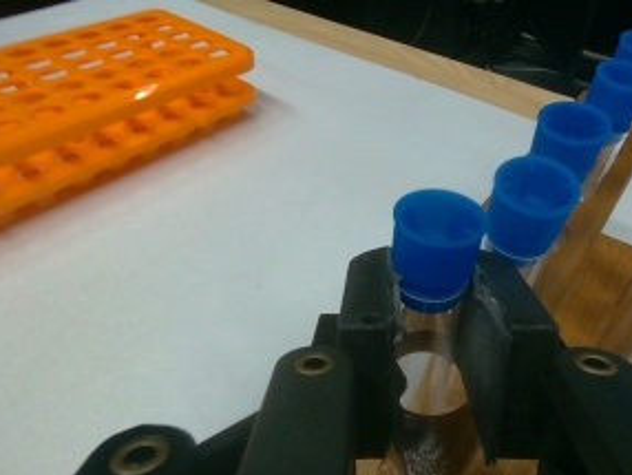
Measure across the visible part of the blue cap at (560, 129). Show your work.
Actual size ≈ 1.3 cm
Edge pixels: (539, 117), (598, 151)
Size in pixels = √((598 - 539)² + (151 - 117)²) = 68 px
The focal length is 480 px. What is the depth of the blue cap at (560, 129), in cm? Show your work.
Distance = focal length · actual size / size in pixels = 480 · 1.3 / 68 = 9.2 cm
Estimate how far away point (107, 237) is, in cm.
26.1
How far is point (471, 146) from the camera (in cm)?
33.2
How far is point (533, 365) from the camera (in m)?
0.073
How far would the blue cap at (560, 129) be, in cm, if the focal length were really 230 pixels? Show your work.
Distance = focal length · actual size / size in pixels = 230 · 1.3 / 68 = 4.4 cm
